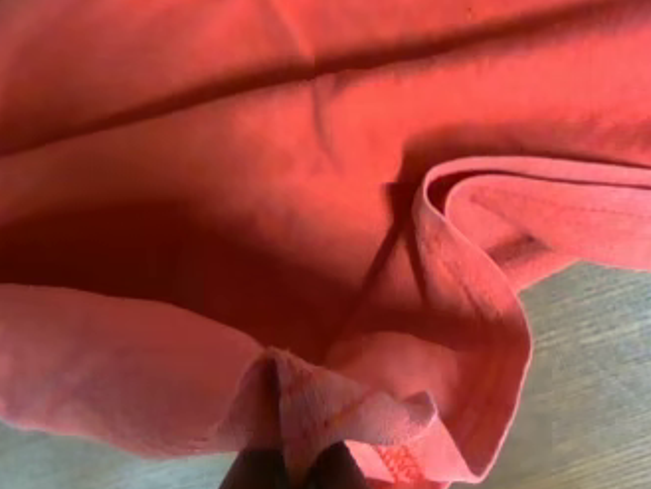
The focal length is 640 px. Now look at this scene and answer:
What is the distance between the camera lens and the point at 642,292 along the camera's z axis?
0.763 ft

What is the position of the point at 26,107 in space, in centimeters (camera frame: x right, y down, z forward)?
(-12.4, -5.7, 25.8)

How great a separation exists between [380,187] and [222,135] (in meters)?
0.060

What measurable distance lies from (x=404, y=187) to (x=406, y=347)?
0.057 m

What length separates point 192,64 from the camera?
0.786 feet

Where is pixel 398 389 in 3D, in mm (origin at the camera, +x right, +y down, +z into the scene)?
(25, 50, 225)

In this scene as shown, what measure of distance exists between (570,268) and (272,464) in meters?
0.184

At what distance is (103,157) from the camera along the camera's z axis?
0.246 metres

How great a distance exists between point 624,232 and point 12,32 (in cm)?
24.0

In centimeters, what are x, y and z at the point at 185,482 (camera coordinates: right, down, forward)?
(-6.5, 10.9, 29.6)

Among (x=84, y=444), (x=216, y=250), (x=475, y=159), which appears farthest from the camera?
(x=84, y=444)

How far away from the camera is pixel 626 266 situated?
8.57 inches

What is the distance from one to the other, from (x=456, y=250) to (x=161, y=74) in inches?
5.08

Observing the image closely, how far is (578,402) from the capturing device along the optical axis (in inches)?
9.75

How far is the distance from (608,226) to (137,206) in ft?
0.562

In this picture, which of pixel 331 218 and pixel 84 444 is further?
pixel 84 444

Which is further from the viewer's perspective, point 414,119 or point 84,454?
point 84,454

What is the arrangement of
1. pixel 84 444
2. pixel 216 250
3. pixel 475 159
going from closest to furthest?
pixel 475 159 < pixel 216 250 < pixel 84 444

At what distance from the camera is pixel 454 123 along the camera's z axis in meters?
0.216

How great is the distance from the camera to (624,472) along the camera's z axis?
0.251 meters

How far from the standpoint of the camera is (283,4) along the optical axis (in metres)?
0.228

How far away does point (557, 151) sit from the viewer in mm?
213
